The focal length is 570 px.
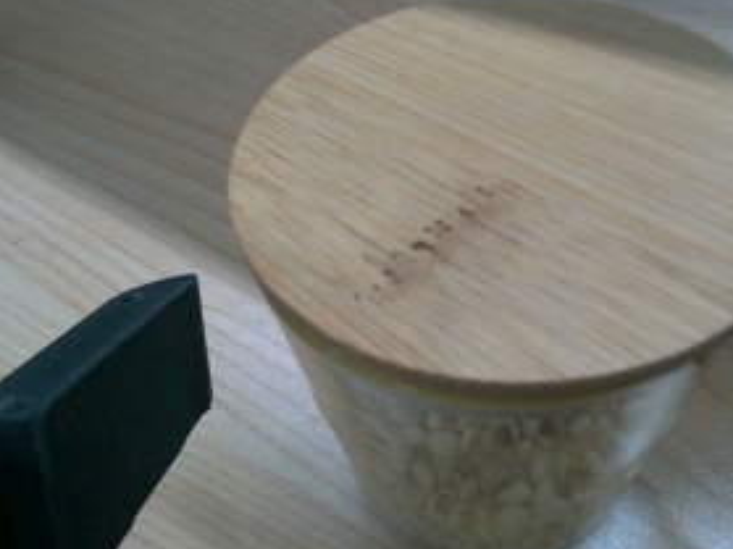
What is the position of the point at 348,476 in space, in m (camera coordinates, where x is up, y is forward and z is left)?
(-0.041, 0.118, 0.003)

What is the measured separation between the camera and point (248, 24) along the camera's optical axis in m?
0.25

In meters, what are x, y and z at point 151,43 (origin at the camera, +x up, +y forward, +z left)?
(0.097, 0.247, 0.089)

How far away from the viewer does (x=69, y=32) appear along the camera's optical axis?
263 mm

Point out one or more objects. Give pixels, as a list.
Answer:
- jar (521, 211)

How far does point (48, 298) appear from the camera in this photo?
16.1 centimetres

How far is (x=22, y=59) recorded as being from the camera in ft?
0.82

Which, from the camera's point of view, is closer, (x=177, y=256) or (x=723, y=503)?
(x=723, y=503)

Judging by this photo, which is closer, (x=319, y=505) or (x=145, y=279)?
(x=319, y=505)

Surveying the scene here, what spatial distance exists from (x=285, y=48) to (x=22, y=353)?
14.6 centimetres

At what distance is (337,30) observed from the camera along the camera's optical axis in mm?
236

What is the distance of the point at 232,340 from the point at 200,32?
162 mm

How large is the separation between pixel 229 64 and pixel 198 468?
16.2cm

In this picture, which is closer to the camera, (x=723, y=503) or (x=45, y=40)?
(x=723, y=503)

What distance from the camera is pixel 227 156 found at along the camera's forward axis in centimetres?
19.1

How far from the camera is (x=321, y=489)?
0.12 meters

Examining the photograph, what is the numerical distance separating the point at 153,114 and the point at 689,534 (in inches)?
8.04

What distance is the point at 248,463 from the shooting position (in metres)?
0.12
